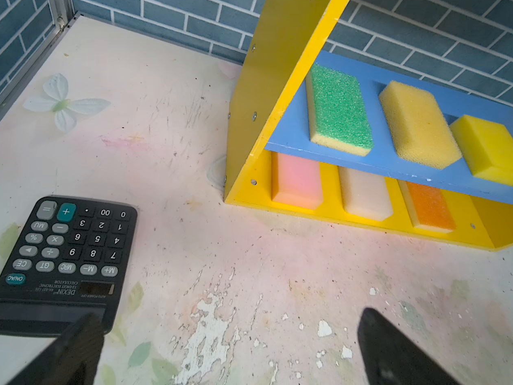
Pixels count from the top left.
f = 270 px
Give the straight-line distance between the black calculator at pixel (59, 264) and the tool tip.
~27.7 centimetres

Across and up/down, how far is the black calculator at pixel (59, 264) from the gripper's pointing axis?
left 17.9 centimetres; down 13.6 centimetres

